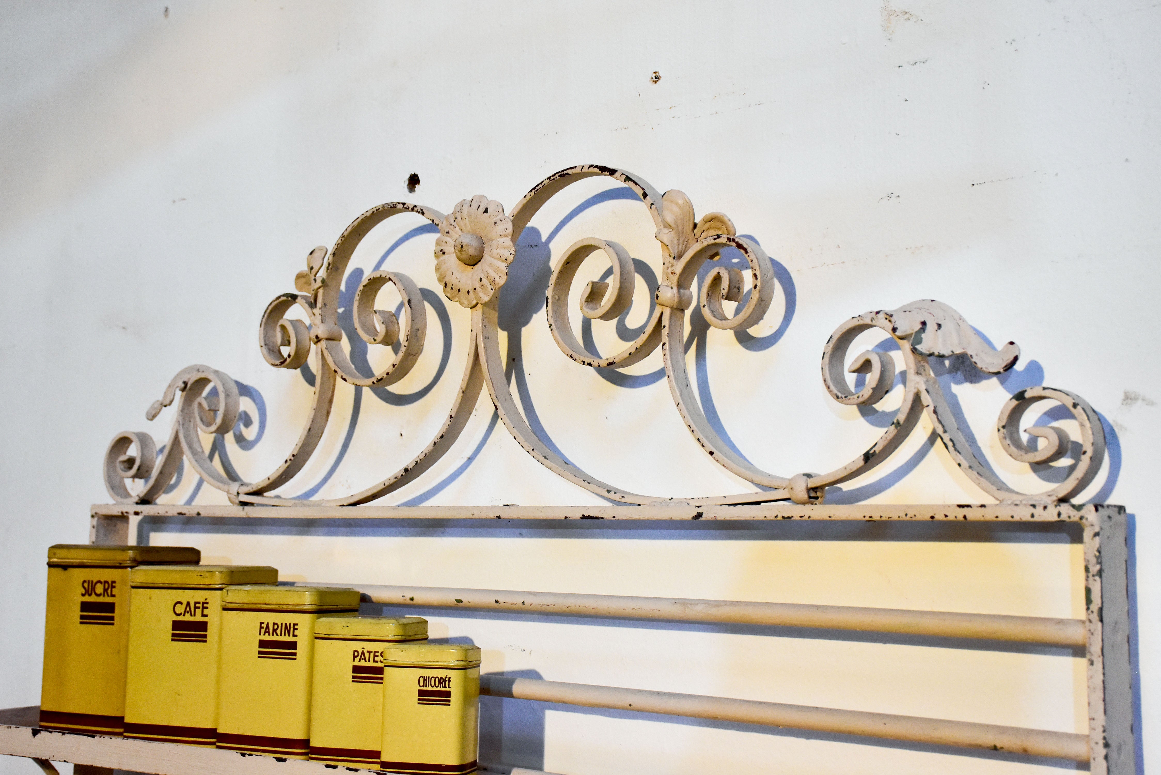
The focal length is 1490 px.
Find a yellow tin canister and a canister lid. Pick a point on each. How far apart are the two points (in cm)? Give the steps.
Yellow tin canister: pixel (91, 632), depth ≈ 144.8 cm
Canister lid: pixel (121, 556), depth ≈ 145.7 cm
Offset in the image plane ≈ 7.8 cm
Depth offset = 145.7 − 144.8 = 0.9 cm
Straight-line distance = √(offset in the image plane² + depth offset²) = √(7.8² + 0.9²) = 7.9 cm
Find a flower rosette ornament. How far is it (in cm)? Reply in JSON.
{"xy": [474, 251], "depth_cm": 144.1}
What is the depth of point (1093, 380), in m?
1.213
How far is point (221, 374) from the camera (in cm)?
161.9
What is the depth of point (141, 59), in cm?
180.5
